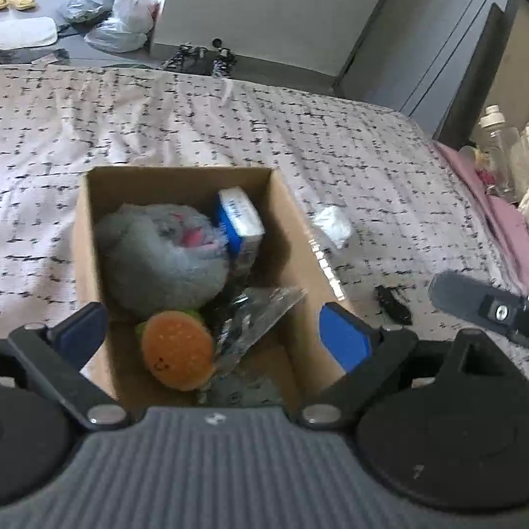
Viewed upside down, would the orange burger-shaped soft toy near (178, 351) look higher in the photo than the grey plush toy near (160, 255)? yes
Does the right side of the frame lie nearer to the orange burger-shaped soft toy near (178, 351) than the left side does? no
